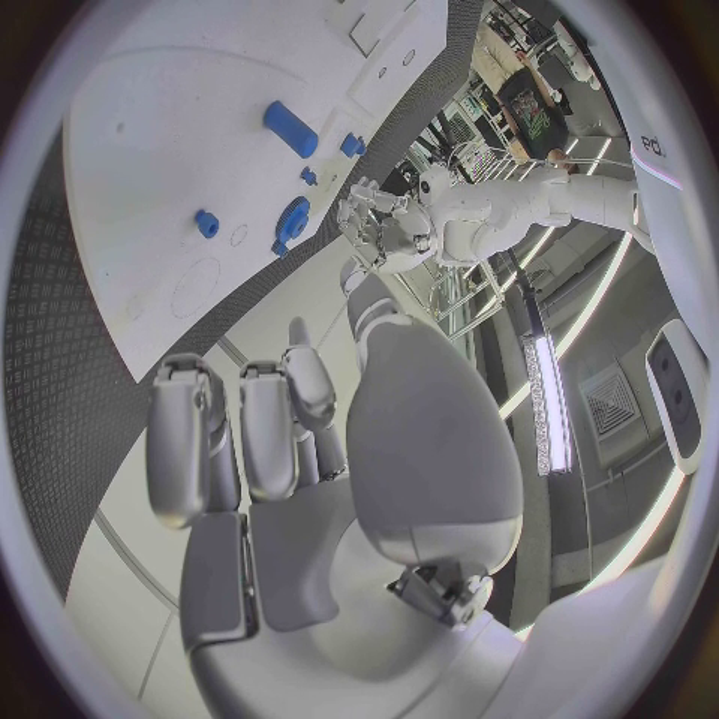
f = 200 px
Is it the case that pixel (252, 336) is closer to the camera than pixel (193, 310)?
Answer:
no
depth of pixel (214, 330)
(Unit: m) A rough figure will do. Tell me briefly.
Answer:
I'd say 0.28 m.
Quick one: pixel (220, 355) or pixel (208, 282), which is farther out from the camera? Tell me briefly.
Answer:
It's pixel (220, 355).
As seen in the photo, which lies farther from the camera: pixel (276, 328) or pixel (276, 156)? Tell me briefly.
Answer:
Pixel (276, 328) lies farther out.
